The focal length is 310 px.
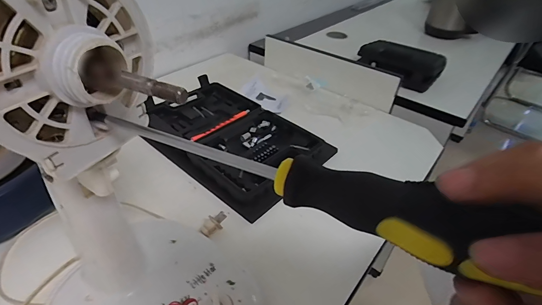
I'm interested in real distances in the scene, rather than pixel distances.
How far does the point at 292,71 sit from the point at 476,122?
1670 millimetres

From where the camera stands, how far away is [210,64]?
2.910 ft

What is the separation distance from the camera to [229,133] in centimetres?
60.3

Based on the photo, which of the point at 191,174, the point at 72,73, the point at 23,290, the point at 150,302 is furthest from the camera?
the point at 191,174

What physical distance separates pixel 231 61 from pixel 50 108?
0.802 metres

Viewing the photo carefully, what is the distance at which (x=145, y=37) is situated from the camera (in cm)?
19.5

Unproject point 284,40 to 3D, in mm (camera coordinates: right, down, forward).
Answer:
(36, -312, 853)

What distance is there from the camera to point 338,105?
76.8cm

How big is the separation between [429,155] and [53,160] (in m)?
0.702

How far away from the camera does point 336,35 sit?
1.179m

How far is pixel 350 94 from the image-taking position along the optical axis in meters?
0.805

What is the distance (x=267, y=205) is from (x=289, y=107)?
34.9 centimetres

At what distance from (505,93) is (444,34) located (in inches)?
63.22

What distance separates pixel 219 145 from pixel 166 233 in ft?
0.708

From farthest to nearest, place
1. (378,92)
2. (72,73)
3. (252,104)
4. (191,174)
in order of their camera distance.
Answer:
(378,92) → (252,104) → (191,174) → (72,73)

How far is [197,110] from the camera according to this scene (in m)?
0.671

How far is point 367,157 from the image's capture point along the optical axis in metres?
0.754

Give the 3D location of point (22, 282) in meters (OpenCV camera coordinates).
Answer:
(-0.315, 0.165, 0.383)

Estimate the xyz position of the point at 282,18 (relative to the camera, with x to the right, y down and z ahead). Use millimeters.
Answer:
(52, -621, 1415)

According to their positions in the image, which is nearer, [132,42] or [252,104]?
[132,42]

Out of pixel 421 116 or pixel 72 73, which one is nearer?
pixel 72 73

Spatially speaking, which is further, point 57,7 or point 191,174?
point 191,174

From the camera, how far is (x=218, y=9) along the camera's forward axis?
910mm
